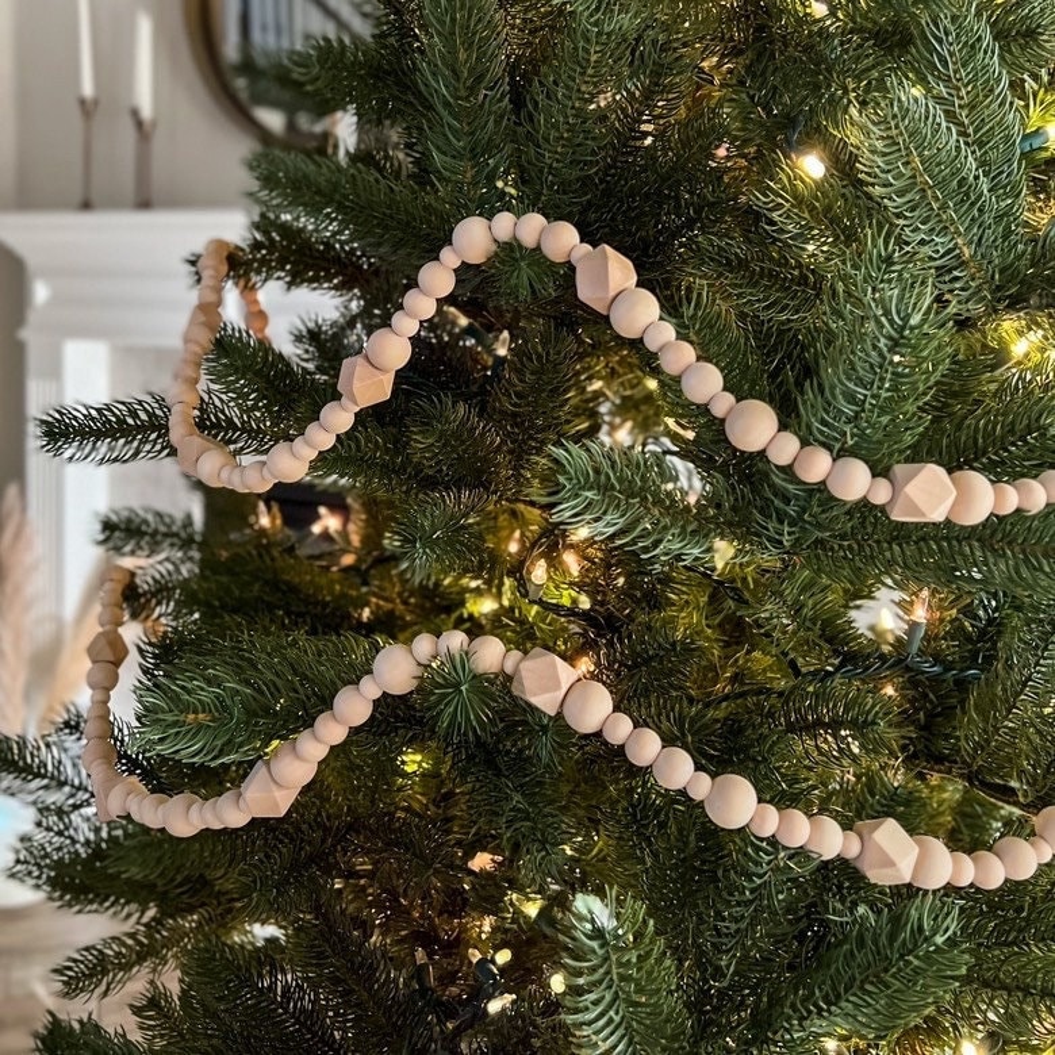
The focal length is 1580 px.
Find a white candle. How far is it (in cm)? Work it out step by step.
Location: (144, 66)
Opposite edges: (144, 11), (144, 119)
Size in the image = 119 - 11 = 108 px
Physical size ≈ 17.6 cm
Depth = focal length * physical size / size in the image = 1580 * 17.6 / 108 = 257.5 cm
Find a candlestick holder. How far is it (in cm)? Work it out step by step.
Location: (87, 146)
Opposite edges: (85, 207), (88, 96)
Size in the image = sqrt((88 - 85)^2 + (207 - 96)^2) = 111 px
Physical size ≈ 18.4 cm
Depth = focal length * physical size / size in the image = 1580 * 18.4 / 111 = 261.9 cm
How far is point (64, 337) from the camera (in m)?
2.765
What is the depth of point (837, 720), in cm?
109.8
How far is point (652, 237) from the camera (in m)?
1.136
